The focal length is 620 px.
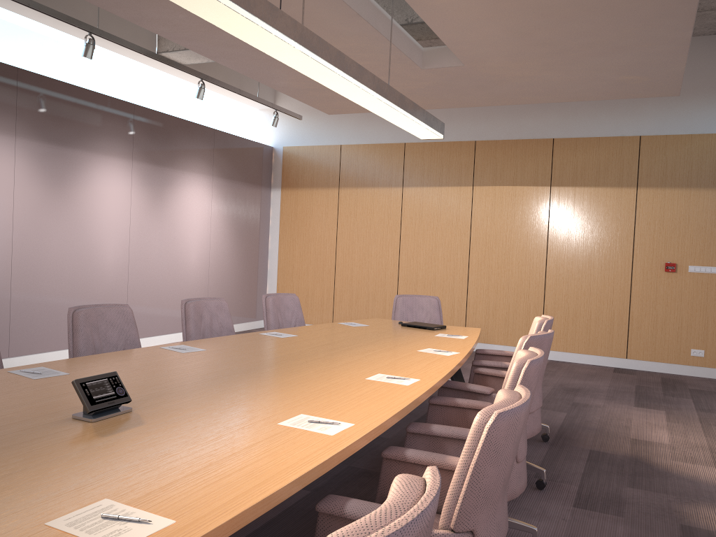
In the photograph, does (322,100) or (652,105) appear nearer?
(322,100)

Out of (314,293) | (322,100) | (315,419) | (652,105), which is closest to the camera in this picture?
(315,419)

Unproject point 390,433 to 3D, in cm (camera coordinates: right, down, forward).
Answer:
(25, 126, 473)

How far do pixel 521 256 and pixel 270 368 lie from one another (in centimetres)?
614

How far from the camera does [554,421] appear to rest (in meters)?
5.30

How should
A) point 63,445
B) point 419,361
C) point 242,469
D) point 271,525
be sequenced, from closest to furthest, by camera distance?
point 242,469 < point 63,445 < point 271,525 < point 419,361

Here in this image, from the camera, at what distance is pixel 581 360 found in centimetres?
837

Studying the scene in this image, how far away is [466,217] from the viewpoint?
29.6 feet

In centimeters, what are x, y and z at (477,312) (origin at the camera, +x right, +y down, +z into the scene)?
(172, 63, 896)

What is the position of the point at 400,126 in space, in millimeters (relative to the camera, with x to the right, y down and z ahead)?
(340, -1144, 4984)

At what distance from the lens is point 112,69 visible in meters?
7.67

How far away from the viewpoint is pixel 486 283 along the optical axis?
8903 millimetres

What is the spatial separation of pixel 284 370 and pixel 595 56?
384cm

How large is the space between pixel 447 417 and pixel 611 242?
228 inches

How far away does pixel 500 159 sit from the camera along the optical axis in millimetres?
8803

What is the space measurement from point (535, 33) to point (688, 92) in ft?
13.8

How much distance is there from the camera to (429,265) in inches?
364

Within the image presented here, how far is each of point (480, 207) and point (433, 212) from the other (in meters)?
0.71

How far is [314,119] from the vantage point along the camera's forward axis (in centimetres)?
1007

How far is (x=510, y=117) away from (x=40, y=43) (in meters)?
5.97

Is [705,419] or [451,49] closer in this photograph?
[451,49]

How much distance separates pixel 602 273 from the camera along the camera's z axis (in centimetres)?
825
